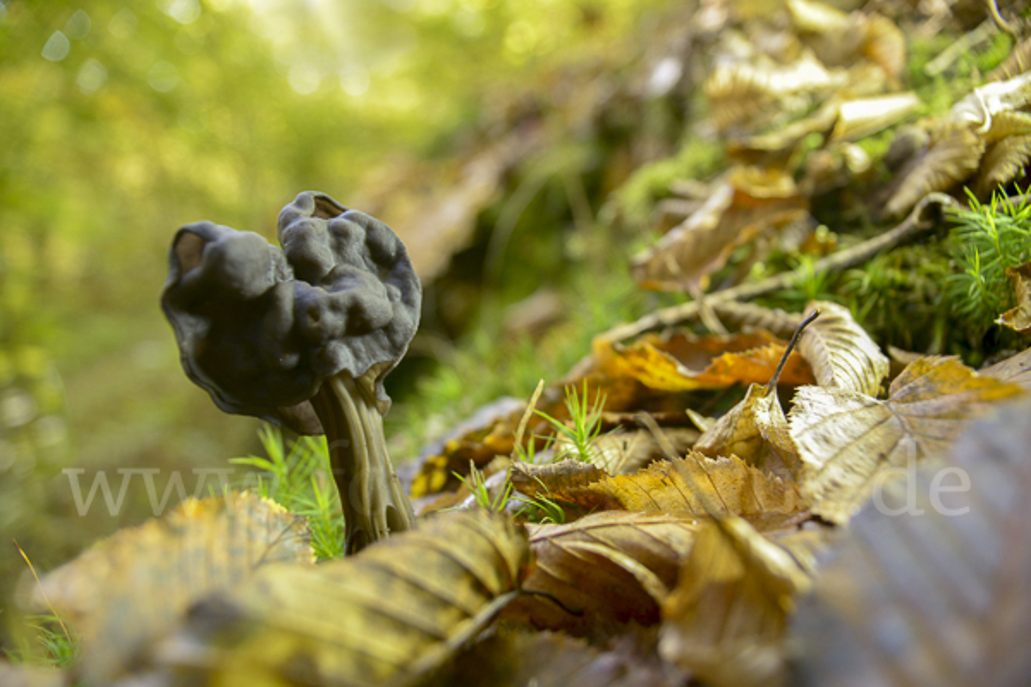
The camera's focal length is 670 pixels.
1. I'd like to know the width of the black mushroom cap located at (289, 308). I need it in millimetres. No need to be exact.
About 37 mm
2. how wide the ribbed mushroom stem located at (361, 462) is in millimetres? No need to be exact.
About 9 mm
3. In the actual world, the small green plant located at (301, 486) is how far from the ribbed mushroom stem located at (361, 462) in millimetres? No need to be exact.
About 37 mm
